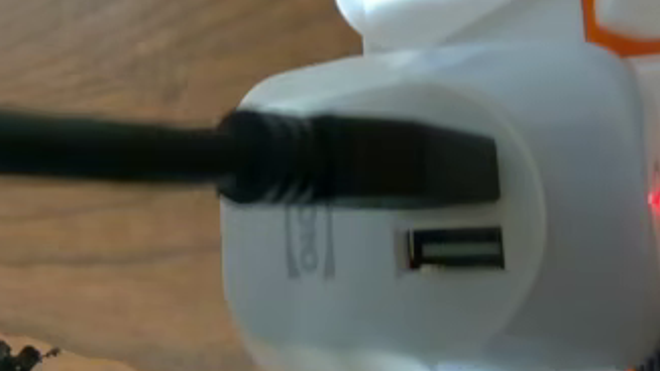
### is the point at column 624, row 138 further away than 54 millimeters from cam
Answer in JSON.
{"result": true}

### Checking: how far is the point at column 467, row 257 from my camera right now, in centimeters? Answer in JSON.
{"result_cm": 8.3}

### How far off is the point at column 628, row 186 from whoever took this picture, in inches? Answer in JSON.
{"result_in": 3.1}

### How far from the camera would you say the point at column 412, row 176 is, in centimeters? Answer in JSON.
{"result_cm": 6.4}

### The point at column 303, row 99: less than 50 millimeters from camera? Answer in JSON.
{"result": false}

